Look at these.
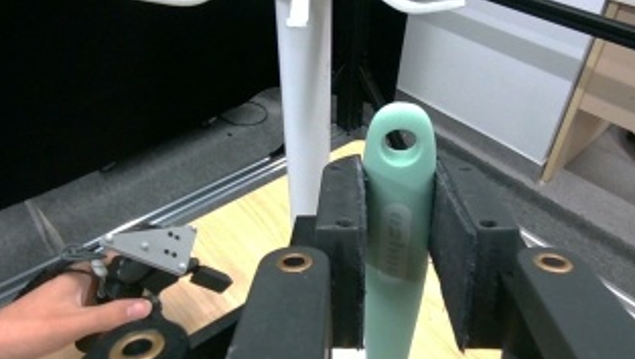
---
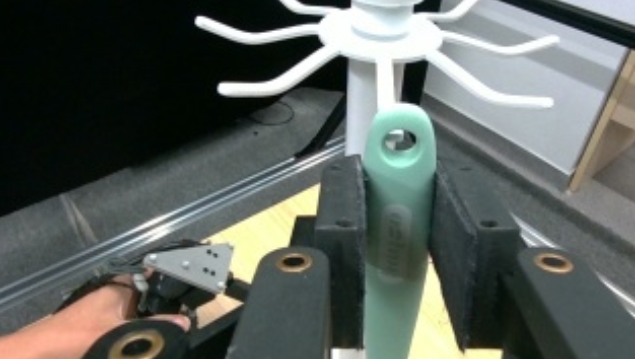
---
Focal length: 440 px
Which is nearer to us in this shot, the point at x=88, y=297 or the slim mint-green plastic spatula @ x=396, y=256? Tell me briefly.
The slim mint-green plastic spatula @ x=396, y=256.
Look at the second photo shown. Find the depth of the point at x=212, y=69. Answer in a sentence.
It's 1.45 metres away.
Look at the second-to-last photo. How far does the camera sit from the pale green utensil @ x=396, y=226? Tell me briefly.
Depth: 0.11 metres.
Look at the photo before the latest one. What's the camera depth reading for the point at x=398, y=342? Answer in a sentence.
Its depth is about 0.15 metres.
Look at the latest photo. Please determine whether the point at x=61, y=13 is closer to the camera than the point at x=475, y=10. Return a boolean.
True
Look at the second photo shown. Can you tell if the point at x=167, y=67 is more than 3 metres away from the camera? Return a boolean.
False
